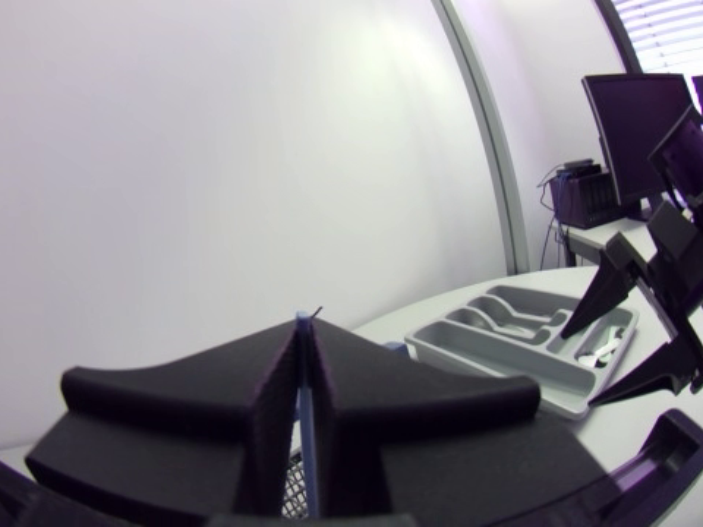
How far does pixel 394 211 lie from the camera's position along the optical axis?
932 mm

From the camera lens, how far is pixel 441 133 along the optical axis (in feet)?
3.430

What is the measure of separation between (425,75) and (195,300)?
1019 millimetres

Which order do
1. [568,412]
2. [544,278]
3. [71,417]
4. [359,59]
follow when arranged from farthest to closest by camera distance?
[359,59]
[544,278]
[568,412]
[71,417]

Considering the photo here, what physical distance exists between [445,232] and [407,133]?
33.5 cm

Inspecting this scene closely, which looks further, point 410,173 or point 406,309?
point 410,173

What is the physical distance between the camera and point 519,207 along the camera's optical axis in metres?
0.856

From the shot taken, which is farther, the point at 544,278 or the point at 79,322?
the point at 544,278

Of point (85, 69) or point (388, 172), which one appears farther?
point (388, 172)

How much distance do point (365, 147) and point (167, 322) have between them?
2.189ft

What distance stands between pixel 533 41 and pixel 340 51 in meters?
1.527

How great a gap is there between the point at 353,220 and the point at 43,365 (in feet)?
2.703

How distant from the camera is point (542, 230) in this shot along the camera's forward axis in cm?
143.5

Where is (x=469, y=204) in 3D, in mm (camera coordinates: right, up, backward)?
(422, 202, -1115)

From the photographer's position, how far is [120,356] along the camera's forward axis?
1.775ft

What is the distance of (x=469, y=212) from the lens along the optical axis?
1116mm

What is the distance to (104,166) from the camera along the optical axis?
0.511m

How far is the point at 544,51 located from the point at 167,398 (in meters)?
2.261

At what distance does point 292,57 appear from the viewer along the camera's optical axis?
2.425ft

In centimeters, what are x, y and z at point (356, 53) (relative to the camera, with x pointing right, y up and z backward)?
(3.2, 62.7, -85.6)

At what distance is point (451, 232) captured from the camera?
1065 millimetres

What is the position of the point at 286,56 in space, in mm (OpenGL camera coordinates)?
(-157, 538, -731)

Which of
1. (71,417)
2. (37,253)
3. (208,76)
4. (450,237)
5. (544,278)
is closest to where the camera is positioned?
(71,417)
